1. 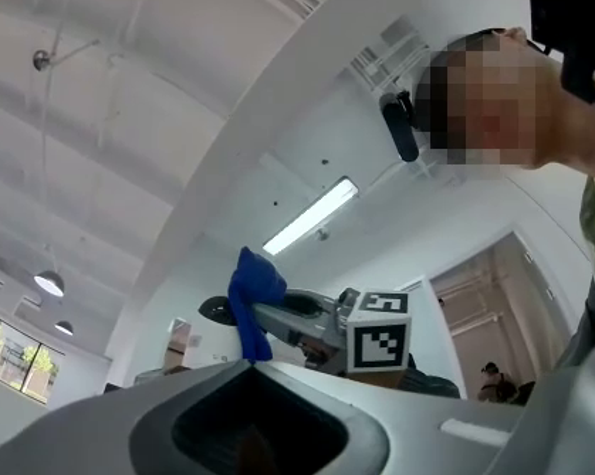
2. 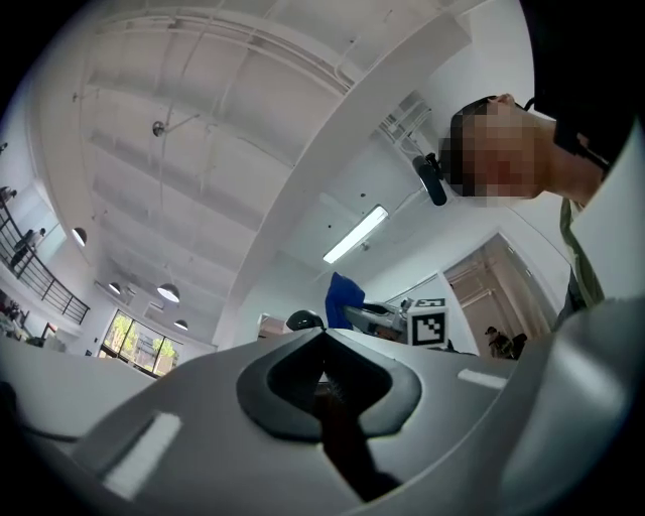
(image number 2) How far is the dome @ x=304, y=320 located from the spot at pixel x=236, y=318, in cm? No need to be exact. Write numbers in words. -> Two hundred eighty-five centimetres.
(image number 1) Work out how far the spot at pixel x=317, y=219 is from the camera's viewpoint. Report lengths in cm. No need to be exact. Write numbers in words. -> Two hundred seventeen centimetres.
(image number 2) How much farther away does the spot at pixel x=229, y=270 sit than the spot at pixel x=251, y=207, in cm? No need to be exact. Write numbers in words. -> One hundred thirteen centimetres.
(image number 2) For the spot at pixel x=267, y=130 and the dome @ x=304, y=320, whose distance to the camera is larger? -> The spot at pixel x=267, y=130.
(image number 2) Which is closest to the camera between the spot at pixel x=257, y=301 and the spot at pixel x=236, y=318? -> The spot at pixel x=236, y=318.
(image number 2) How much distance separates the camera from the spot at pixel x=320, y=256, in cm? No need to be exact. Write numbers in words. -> Three hundred fifty-seven centimetres.
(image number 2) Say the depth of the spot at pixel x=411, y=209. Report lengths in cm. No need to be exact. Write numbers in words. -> Two hundred fifty-seven centimetres.
